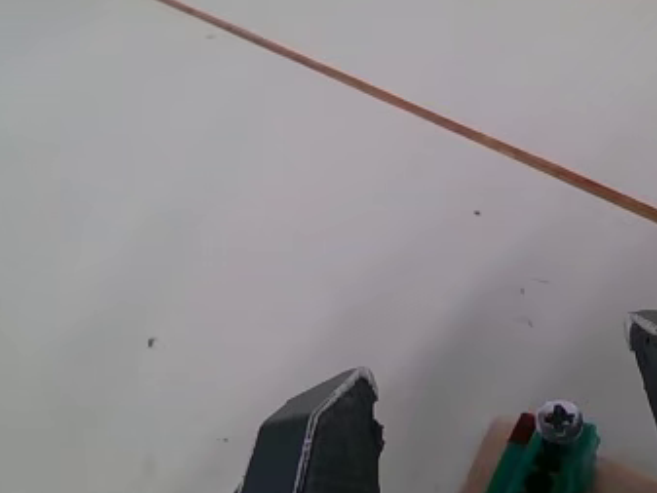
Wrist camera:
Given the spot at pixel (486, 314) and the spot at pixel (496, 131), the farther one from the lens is the spot at pixel (496, 131).
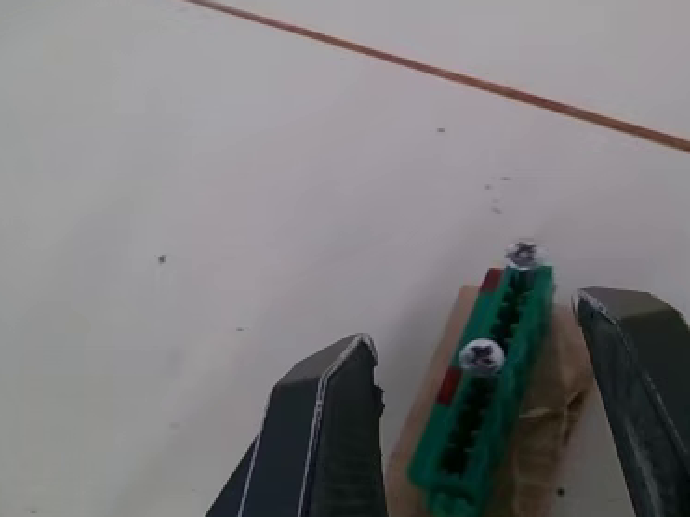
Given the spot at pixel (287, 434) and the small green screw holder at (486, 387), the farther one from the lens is the small green screw holder at (486, 387).
